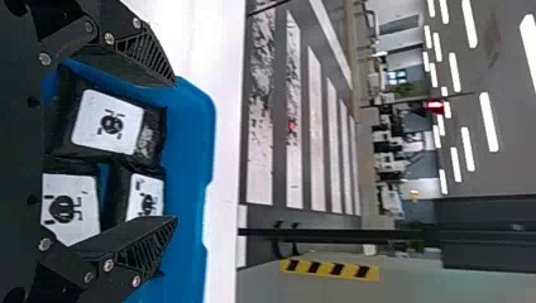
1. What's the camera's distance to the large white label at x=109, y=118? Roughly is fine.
The large white label at x=109, y=118 sits about 29 cm away.
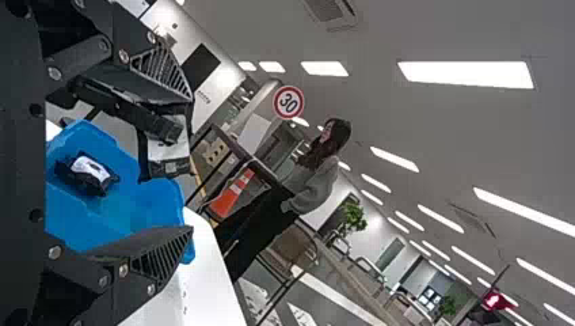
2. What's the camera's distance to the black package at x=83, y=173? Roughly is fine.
The black package at x=83, y=173 sits about 49 cm away.
